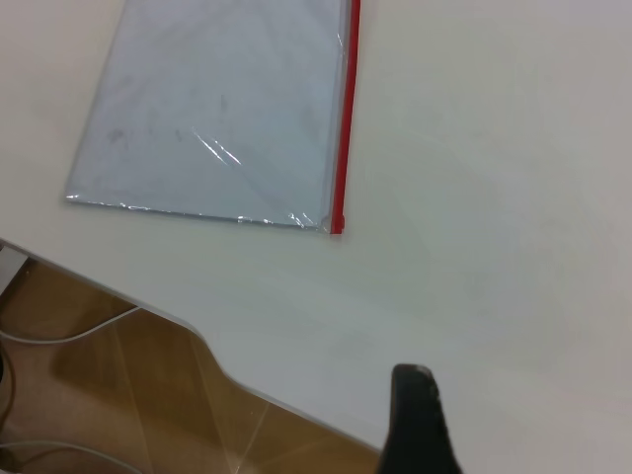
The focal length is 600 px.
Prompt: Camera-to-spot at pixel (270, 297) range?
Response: 47.5 centimetres

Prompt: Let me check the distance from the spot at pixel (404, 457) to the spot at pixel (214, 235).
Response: 41.8 centimetres

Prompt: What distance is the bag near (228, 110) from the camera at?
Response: 54.8 centimetres

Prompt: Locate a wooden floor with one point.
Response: (119, 396)

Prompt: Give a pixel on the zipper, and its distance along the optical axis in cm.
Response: (345, 118), 54.5 centimetres

